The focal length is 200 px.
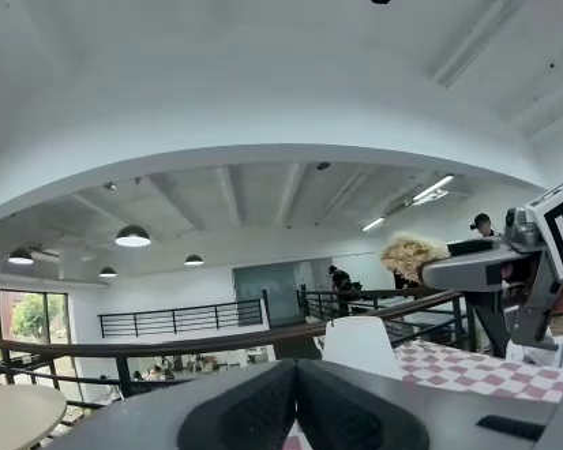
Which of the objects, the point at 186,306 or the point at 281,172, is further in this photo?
the point at 186,306

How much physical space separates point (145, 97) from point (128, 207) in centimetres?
411.1

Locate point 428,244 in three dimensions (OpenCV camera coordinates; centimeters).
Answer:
(14.6, 1.5, 17.8)

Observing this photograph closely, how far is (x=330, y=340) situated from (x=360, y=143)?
147.4 cm

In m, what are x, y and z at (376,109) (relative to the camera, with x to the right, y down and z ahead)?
(0.831, -1.063, 1.680)

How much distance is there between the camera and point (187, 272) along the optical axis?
6424 mm

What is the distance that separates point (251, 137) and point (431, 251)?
1.402 meters

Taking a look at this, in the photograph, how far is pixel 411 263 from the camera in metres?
0.183

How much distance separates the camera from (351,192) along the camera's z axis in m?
5.434

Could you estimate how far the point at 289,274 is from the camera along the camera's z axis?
275.74 inches

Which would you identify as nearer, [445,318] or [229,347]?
[229,347]

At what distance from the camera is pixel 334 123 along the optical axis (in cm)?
153.1

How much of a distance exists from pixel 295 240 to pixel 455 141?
17.633 feet

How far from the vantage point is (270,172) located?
180.56 inches

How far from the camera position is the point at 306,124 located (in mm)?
1482

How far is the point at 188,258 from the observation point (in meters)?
5.595

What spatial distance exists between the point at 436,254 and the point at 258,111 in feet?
5.229

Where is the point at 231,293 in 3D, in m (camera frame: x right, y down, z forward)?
(-1.687, 2.231, 6.451)

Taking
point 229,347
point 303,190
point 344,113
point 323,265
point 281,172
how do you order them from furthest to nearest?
point 323,265 → point 303,190 → point 281,172 → point 344,113 → point 229,347

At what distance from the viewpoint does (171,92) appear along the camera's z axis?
1.460 m

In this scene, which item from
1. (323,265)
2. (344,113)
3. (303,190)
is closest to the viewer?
(344,113)

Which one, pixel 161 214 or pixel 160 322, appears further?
pixel 160 322

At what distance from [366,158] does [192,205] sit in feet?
15.811
